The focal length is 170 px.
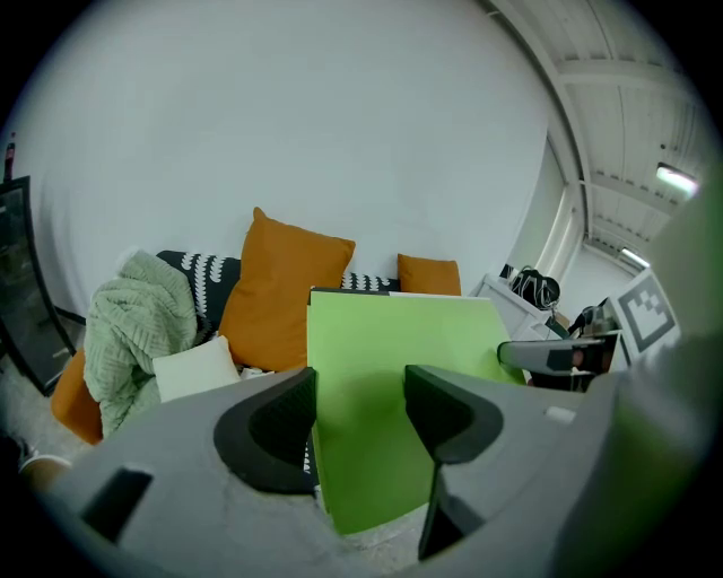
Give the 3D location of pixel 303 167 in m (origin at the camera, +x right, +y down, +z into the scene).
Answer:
(-0.205, -0.414, 0.522)

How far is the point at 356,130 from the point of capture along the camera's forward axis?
19.89 inches

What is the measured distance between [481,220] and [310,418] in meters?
1.217

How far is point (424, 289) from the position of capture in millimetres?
763

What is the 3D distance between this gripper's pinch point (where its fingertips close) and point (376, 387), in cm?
2.2

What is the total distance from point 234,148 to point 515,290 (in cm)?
193.5

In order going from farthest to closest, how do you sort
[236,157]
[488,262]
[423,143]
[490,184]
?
[488,262] → [490,184] → [423,143] → [236,157]

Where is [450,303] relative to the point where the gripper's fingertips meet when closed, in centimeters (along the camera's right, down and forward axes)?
(8.1, -3.4, 4.9)

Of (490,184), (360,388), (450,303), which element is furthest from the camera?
(490,184)

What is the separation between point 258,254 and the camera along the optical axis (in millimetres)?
465

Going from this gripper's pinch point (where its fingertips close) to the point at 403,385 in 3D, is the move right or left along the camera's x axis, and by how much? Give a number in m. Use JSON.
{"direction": "right", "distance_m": 0.024}

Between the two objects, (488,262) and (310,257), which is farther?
(488,262)

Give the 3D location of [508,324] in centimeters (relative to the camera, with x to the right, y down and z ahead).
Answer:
(103.9, 29.0, 96.1)

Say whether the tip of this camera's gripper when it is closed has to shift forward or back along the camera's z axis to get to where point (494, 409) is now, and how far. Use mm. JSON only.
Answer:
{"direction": "back", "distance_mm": 63}

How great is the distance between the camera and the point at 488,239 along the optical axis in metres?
0.993

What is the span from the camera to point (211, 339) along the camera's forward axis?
21.15 inches

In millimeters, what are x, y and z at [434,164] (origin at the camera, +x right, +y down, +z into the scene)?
(333, -544, 647)

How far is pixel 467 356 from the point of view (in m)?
0.139

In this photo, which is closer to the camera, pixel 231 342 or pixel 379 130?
pixel 231 342

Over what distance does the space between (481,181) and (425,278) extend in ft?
2.202

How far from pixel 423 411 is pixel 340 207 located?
676 millimetres

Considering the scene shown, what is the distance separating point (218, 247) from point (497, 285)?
1.667 metres

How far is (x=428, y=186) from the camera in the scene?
2.281ft

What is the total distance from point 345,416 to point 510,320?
1373 mm

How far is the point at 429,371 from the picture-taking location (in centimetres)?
9.6

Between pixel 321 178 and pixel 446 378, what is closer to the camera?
pixel 446 378

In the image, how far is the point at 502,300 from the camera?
103.1 centimetres
